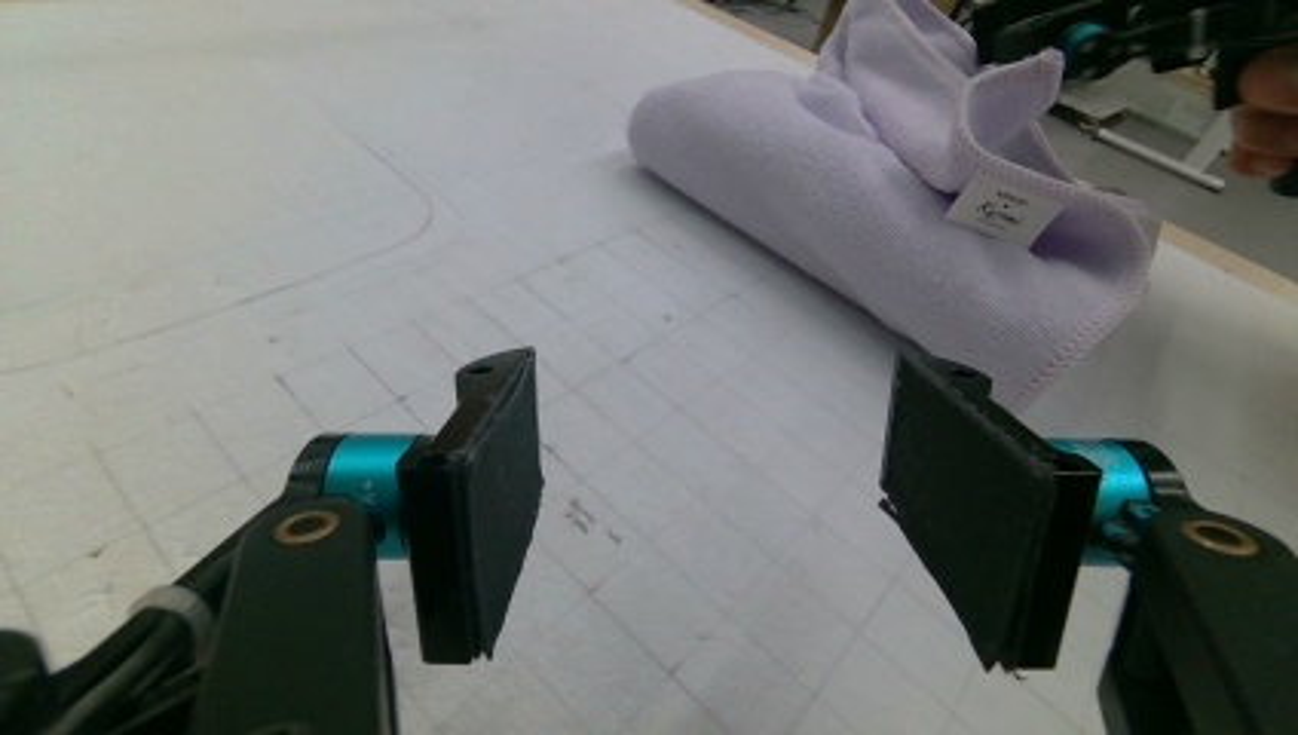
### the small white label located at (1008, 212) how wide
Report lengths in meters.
It's about 0.015 meters across.

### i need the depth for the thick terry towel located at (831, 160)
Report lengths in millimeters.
That's 227 millimeters.

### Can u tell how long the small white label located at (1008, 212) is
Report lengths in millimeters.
Looks like 27 millimeters.

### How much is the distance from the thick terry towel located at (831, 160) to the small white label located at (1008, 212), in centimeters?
~5.9 centimeters

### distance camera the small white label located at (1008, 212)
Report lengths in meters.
Approximately 0.203 meters.

